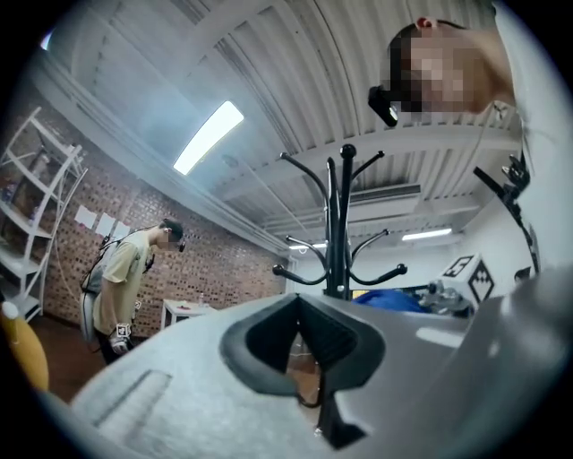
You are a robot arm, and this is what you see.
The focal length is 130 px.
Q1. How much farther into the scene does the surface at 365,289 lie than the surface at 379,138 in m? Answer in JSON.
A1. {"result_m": 2.16}

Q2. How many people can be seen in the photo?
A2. Two people

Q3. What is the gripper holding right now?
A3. Nothing

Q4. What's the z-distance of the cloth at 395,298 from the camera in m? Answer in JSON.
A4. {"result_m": 0.12}

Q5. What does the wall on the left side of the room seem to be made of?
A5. It seems to be made of brick.

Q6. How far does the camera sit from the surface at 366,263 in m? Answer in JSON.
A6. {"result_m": 3.39}

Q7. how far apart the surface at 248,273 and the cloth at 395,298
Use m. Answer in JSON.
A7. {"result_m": 3.29}

